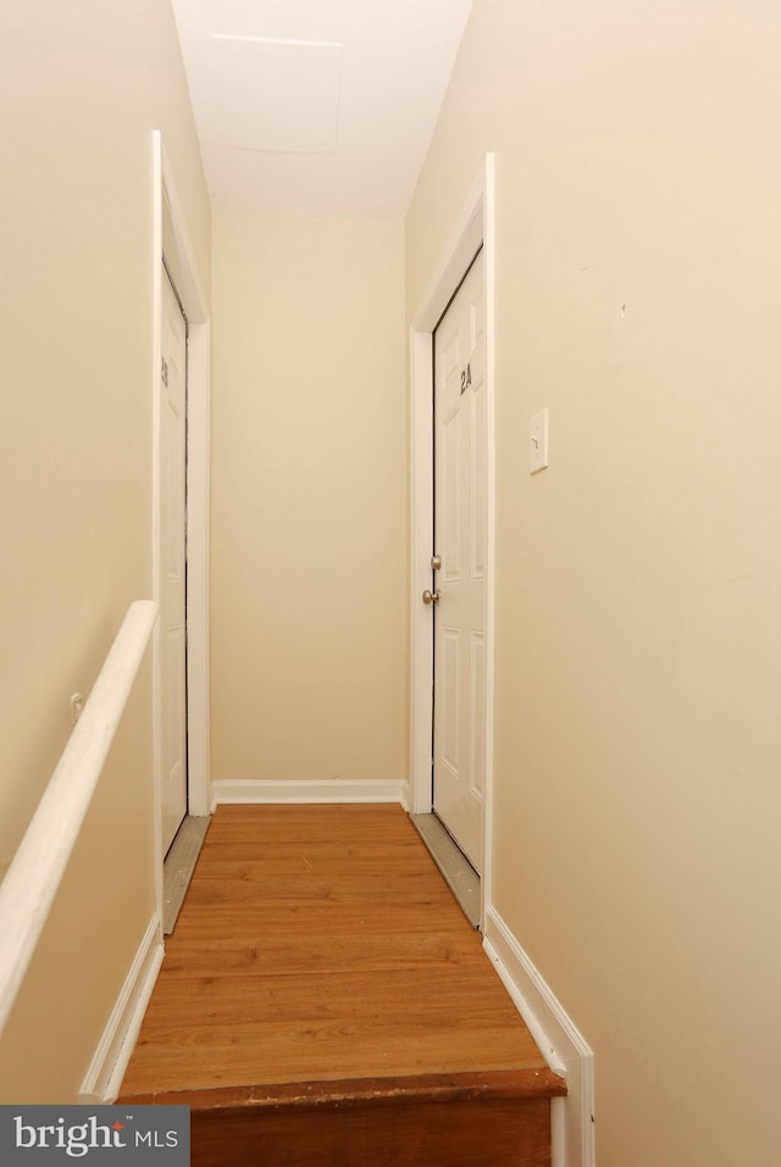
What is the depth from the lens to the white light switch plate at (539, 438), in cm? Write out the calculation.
Edges: (539, 412), (539, 473)
True size parallel to the image plane ~ 13.0 cm
Size in pixels = 473 - 412 = 61 px
Focal length ~ 700 px
Depth = focal length * true size / size in pixels = 700 * 13.0 / 61 = 149.2 cm
